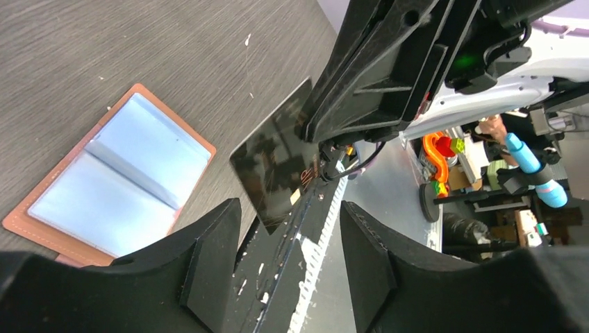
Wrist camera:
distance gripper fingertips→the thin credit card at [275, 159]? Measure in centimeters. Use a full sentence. The gap from the gripper tips to the thin credit card at [275, 159] is around 2.3 cm.
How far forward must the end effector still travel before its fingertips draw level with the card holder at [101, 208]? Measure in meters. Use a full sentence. Along the tool axis, the card holder at [101, 208] sits beyond the tool tip by 0.047 m.
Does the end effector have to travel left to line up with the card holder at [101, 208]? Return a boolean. True
